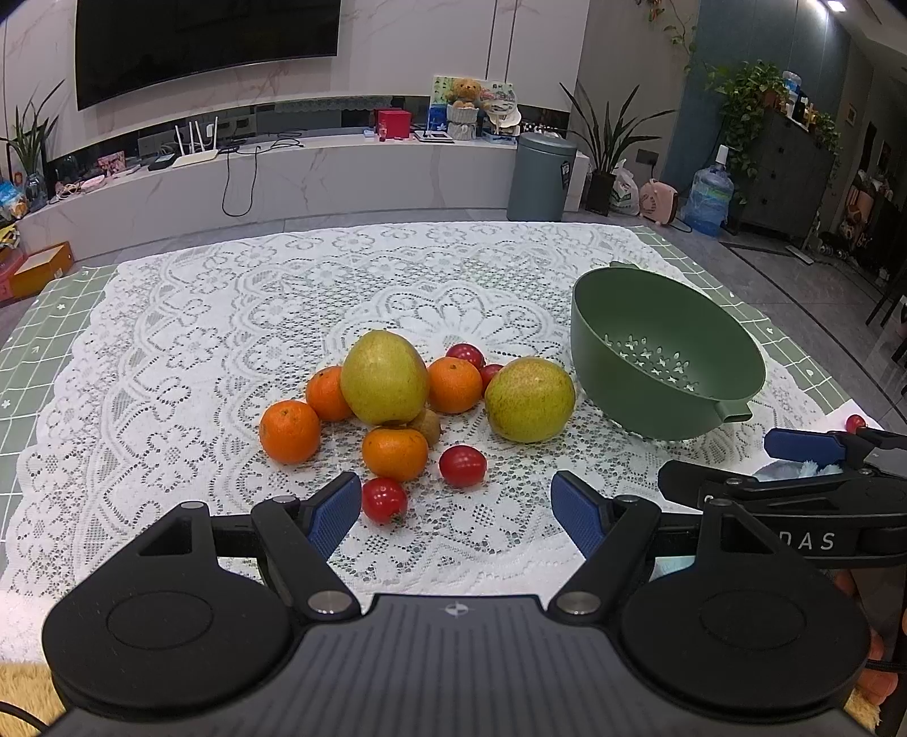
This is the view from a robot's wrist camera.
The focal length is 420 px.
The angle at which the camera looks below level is 41°.
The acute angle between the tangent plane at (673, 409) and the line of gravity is 13°.
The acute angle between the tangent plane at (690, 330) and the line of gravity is 15°.
